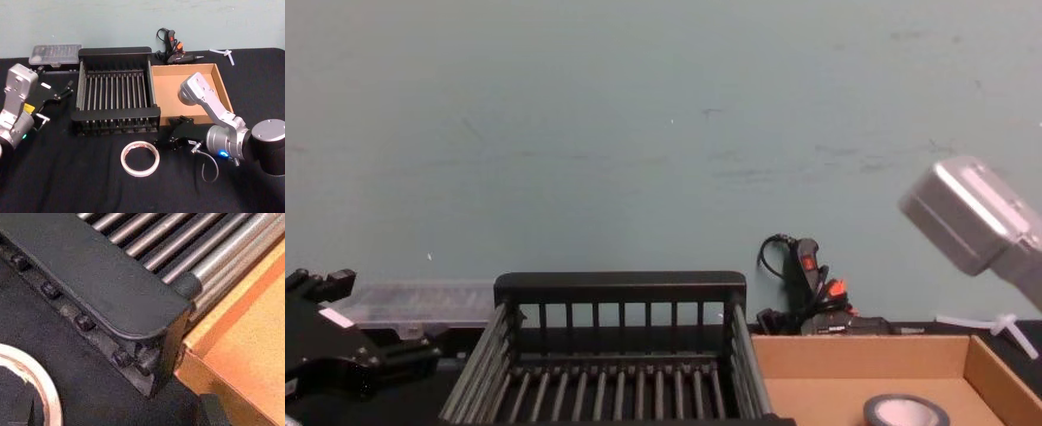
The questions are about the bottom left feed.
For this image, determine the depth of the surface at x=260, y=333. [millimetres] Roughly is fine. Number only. 254
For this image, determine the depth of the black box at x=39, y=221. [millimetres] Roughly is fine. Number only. 179
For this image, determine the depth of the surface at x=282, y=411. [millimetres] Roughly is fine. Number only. 231
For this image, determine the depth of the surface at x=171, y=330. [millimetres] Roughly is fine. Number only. 161
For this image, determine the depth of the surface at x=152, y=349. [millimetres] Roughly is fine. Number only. 212
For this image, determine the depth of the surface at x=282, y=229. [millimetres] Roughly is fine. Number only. 238
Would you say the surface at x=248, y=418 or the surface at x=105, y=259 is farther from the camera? surface at x=248, y=418
